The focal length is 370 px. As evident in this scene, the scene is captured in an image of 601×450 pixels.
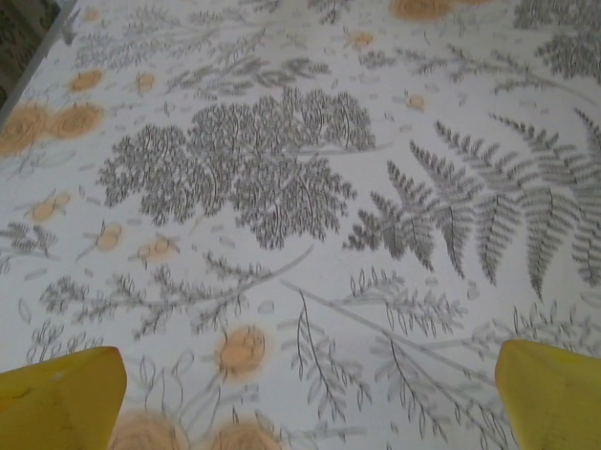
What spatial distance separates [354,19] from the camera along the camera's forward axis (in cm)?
25.6

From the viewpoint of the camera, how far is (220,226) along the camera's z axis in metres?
0.186

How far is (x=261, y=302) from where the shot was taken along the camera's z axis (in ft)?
0.537

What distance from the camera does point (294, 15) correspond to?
0.266 metres

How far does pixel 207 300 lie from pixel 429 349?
0.096m

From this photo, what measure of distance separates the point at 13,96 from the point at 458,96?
31.2 centimetres

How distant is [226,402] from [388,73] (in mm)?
199

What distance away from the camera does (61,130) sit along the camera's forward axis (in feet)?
0.773

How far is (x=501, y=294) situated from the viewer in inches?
6.01

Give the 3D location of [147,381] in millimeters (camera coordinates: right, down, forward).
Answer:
(-63, 65, 153)

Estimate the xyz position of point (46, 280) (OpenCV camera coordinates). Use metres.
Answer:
(-0.125, 0.027, 0.182)

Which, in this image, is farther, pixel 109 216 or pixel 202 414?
pixel 109 216

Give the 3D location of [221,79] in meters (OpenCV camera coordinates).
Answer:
(-0.051, -0.094, 0.241)

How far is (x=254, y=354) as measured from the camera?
15.3 cm

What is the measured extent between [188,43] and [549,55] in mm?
233

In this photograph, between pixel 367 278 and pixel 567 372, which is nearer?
pixel 567 372

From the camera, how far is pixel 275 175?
19.7cm

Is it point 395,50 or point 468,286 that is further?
point 395,50

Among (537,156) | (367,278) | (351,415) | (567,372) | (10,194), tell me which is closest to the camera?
(567,372)

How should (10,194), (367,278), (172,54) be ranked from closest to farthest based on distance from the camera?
(367,278), (10,194), (172,54)

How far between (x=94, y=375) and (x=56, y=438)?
0.014 m

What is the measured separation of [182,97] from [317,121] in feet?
0.299

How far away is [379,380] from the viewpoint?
0.467 ft
